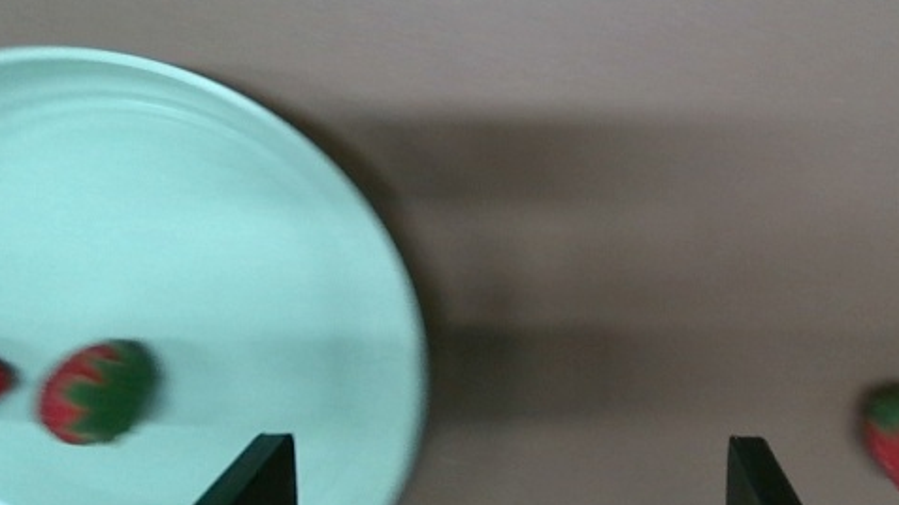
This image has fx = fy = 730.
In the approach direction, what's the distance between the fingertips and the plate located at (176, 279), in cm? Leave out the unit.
7.9
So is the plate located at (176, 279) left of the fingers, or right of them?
left
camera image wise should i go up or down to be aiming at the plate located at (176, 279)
up
